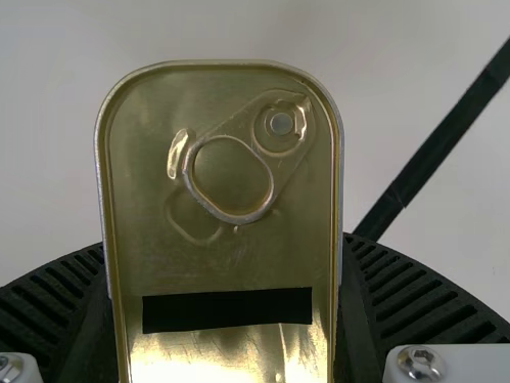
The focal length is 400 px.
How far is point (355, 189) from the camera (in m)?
0.26
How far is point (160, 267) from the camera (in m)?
0.09
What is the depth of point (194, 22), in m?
0.23
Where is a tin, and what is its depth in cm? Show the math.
Position in the image: (227, 360)
Edges: (105, 262), (340, 262)
Apparent size = 340 - 105 = 235 px
Physical size ~ 5.5 cm
Depth = focal length * physical size / apparent size = 400 * 5.5 / 235 = 9.4 cm
